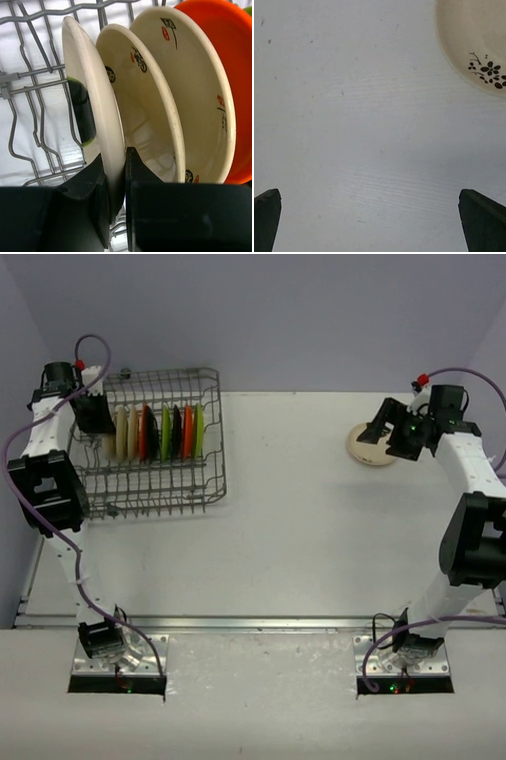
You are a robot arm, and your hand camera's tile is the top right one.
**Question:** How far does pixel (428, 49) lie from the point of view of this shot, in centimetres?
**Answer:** 29.5 centimetres

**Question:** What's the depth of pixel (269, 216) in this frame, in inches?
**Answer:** 5.1 inches

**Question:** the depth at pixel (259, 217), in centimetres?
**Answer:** 11.8 centimetres

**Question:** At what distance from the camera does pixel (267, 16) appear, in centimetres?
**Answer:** 39.6 centimetres

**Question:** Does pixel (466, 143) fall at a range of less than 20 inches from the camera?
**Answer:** Yes

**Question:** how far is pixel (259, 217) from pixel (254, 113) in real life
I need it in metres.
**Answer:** 0.334 metres

